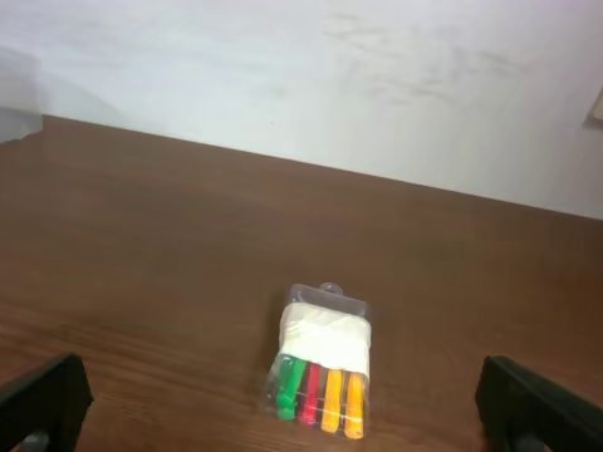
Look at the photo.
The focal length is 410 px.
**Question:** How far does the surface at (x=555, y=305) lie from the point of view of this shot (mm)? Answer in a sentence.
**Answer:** The surface at (x=555, y=305) sits about 425 millimeters away.

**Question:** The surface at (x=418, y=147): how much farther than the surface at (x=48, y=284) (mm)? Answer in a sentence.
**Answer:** It's 271 millimeters deeper.

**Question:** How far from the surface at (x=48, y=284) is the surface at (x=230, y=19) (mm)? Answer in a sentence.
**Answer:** They're about 397 millimeters apart.

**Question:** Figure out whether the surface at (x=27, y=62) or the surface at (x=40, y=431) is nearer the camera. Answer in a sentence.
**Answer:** The surface at (x=40, y=431) is nearer the lens.

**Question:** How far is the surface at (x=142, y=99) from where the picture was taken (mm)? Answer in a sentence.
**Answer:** That's 600 millimeters.

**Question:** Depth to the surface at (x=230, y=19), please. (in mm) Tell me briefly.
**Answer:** Around 528 millimeters.

